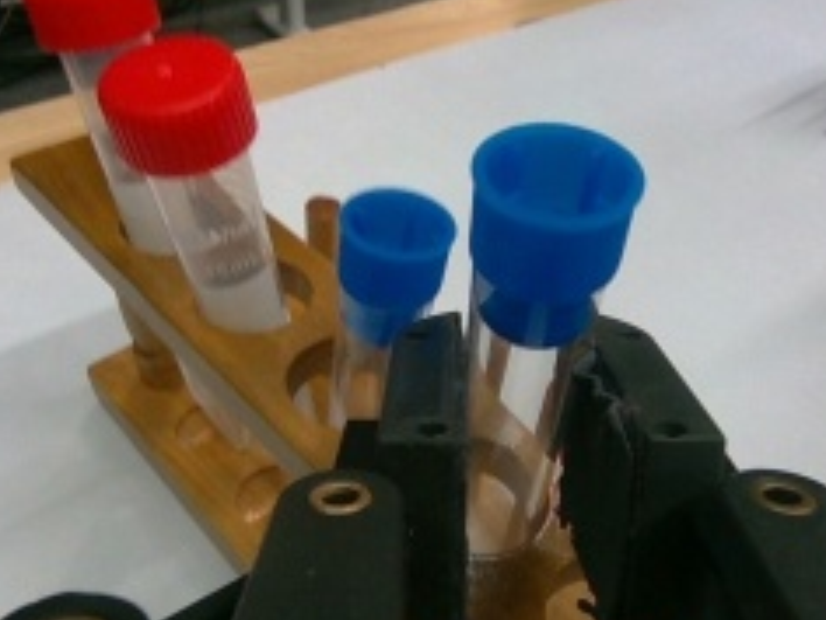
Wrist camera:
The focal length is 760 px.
Input: Width across the cap at (173, 85), please. Measure in cm. Answer in JSON.
Output: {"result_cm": 1.9}
Input: Along the viewing direction, how far away is the cap at (173, 85)? Measure in cm. Answer in JSON.
Output: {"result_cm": 10.6}
Input: What depth does the camera see the blue-capped tube at (561, 180) at? Measure in cm. Answer in JSON.
Output: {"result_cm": 6.9}
